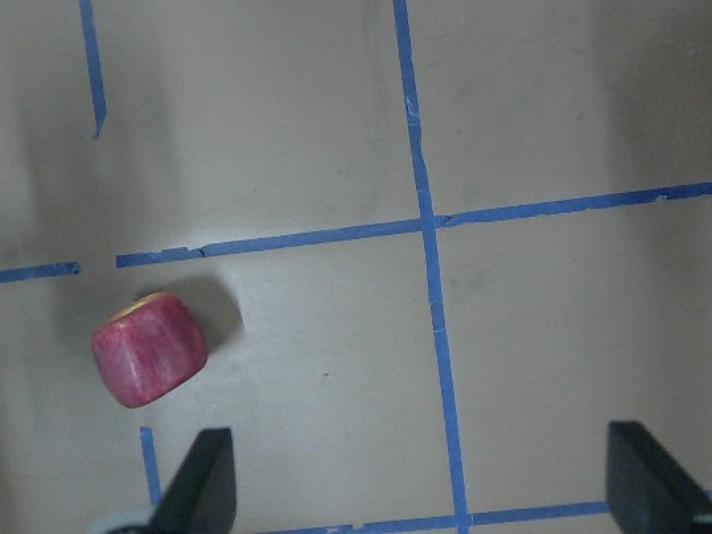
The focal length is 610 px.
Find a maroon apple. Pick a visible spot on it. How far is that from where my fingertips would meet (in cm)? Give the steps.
Where the fingertips would meet: at (416, 438), depth ≈ 16.0 cm
Maroon apple: at (149, 348), depth ≈ 43.4 cm
Forward = object depth − fingertip depth = 43.4 − 16.0 = 27.4 cm
Right of the fingertips ≈ -16.8 cm
Down from the fingertips ≈ 3.5 cm
Total distance = √(forward² + right² + down²) = √(27.4² + (-16.8)² + 3.5²) = 32.3 cm
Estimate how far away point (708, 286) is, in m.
0.466
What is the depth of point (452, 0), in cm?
46.2
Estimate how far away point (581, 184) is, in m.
0.466
